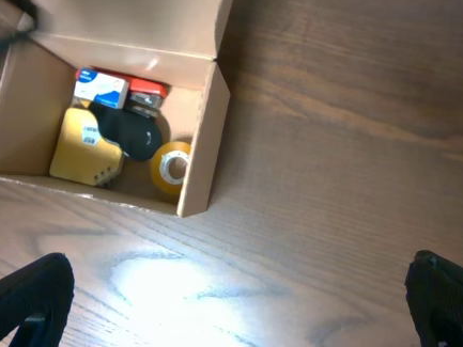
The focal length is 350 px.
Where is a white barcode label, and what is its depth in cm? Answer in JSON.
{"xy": [90, 129], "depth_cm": 38.4}
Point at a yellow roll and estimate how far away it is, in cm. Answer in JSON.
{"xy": [175, 150], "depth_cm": 36.7}
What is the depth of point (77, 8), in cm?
31.4
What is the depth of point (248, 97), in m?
0.39
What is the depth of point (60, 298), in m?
0.09
